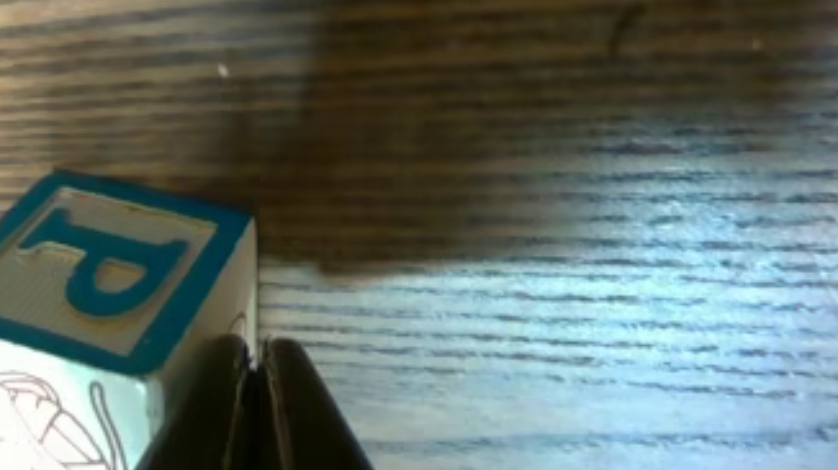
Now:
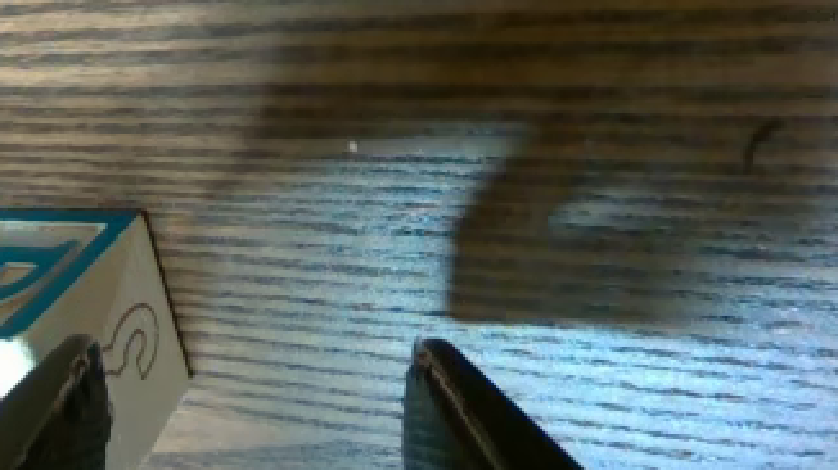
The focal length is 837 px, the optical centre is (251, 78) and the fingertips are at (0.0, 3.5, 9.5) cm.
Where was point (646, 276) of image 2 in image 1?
[527, 181]
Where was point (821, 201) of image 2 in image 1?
[691, 89]
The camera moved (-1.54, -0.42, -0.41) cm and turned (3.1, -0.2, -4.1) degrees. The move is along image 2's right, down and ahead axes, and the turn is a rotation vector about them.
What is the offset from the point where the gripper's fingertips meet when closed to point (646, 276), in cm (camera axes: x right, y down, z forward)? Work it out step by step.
Same point in image 1: (527, 181)
Lens distortion: small
With the camera's turn undone = (527, 181) rotated by (-3.1, 0.2, 4.1) degrees = (523, 247)
Parallax in x = 523 − 646 = -123 px
Pixels from centre = 523 − 251 = 272 px
Depth = (focal length × move right − pixels from centre × move ahead) / parallax = (837 × (-1.54) − 272 × (-0.41)) / (-123) = (-1288.98 − (-111.52)) / (-123) = -1177.46 / (-123) = 9.6 cm
Right of the camera = (x − centre x) × depth / focal length = (646 − 251) × 9.6 / 837 = 4.5 cm
Down from the camera = (y − centre y) × depth / focal length = (276 − 78) × 9.6 / 837 = 2.3 cm
From the fingertips = (right, down, depth) − fingertips = (4.5, 2.3, 9.6) − (0.0, 3.5, 9.5) = (4.5, -1.2, 0.1) cm
Would the fingertips close on that exact spot? maybe
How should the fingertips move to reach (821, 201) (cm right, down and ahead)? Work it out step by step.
Same point in image 1: (691, 89)
Lens distortion: small
With the camera's turn undone = (691, 89) rotated by (-3.1, 0.2, 4.1) degrees = (693, 166)
Parallax in x = 693 − 821 = -128 px
Pixels from centre = 693 − 251 = 442 px
Depth = (focal length × move right − pixels from centre × move ahead) / parallax = (837 × (-1.54) − 442 × (-0.41)) / (-128) = (-1288.98 − (-181.22)) / (-128) = -1107.76 / (-128) = 8.7 cm
Right of the camera = (x − centre x) × depth / focal length = (821 − 251) × 8.7 / 837 = 5.9 cm
Down from the camera = (y − centre y) × depth / focal length = (201 − 78) × 8.7 / 837 = 1.3 cm
From the fingertips = (right, down, depth) − fingertips = (5.9, 1.3, 8.7) − (0.0, 3.5, 9.5) = (5.9, -2.2, -0.8) cm
Would the fingertips close on that exact spot? no
